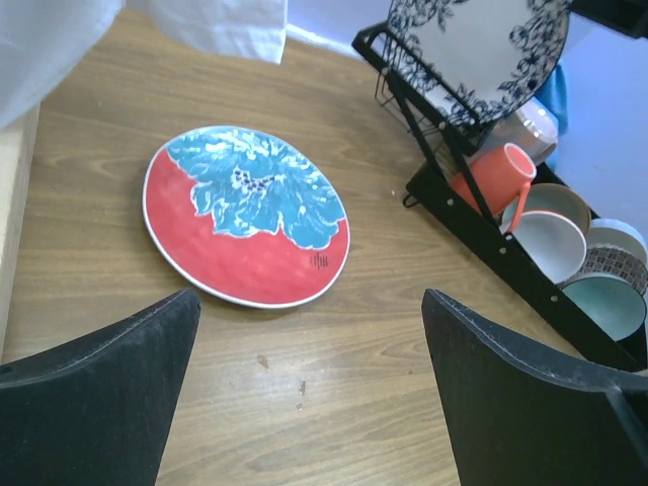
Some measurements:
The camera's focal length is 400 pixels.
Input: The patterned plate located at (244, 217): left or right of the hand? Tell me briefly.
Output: Left for the patterned plate located at (244, 217).
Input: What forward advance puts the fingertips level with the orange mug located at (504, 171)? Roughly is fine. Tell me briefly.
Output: The orange mug located at (504, 171): 32 centimetres.
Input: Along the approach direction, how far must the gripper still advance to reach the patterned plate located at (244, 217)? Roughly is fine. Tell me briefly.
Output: Around 20 centimetres to go.
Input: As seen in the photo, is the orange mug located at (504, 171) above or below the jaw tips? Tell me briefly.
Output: The orange mug located at (504, 171) appears above the jaw tips in the photo.
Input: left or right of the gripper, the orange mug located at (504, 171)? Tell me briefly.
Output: Pretty sure it's right.
